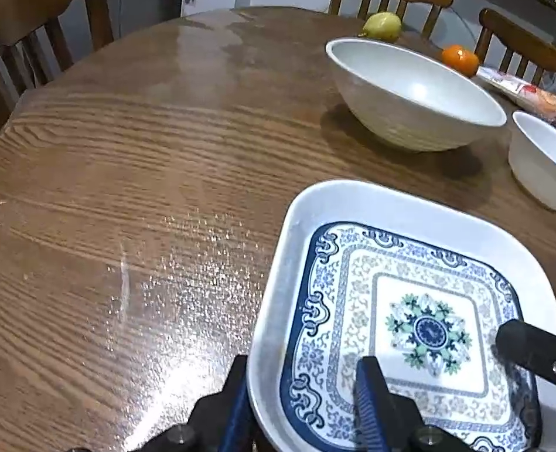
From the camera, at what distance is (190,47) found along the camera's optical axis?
0.366 m

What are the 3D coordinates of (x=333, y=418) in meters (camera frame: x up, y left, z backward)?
(-0.067, -0.018, -0.111)

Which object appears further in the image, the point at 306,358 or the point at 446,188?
the point at 446,188

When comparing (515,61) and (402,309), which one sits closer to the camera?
(402,309)

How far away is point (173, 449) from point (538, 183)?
306 mm

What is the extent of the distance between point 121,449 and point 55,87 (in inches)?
12.58

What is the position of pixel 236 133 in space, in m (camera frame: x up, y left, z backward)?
(0.063, 0.028, -0.239)

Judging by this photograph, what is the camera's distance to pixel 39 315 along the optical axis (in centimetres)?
12.7

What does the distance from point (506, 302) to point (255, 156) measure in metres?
0.171

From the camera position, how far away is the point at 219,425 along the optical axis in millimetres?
78

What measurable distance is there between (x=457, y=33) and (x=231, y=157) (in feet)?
4.849

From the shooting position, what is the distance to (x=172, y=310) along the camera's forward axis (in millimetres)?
140

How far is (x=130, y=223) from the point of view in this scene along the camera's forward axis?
0.170m

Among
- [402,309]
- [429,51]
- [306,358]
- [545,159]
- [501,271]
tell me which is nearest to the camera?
[306,358]

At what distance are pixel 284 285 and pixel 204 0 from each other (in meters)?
1.467

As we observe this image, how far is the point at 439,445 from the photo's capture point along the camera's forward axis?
65mm

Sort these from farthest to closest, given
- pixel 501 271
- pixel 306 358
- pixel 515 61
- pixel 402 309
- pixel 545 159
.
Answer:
pixel 515 61
pixel 545 159
pixel 501 271
pixel 402 309
pixel 306 358

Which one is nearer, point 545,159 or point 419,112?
point 419,112

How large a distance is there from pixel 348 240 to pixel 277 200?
4.5 centimetres

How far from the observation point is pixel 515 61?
1056mm

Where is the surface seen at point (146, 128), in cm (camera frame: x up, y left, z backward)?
(6.9, 9.1, -23.2)

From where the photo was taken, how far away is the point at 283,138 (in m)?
0.242

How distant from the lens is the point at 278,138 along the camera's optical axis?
24.2cm
